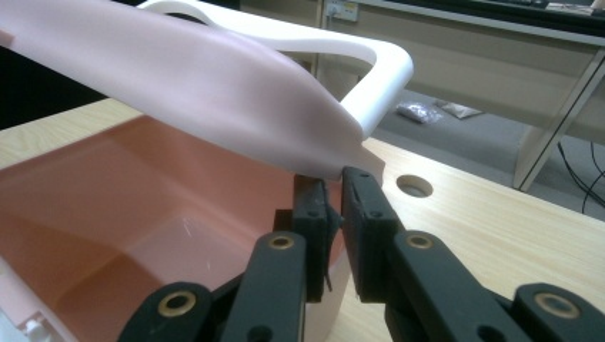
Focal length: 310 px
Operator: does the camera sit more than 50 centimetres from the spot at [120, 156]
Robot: no
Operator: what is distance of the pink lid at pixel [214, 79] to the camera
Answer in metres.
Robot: 0.083 metres
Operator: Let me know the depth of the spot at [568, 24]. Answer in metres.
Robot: 0.827 metres
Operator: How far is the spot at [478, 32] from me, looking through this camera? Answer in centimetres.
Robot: 126.3 centimetres
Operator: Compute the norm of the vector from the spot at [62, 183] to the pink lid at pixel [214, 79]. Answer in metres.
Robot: 0.218 metres
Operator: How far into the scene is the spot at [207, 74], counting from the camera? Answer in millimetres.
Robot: 83 millimetres
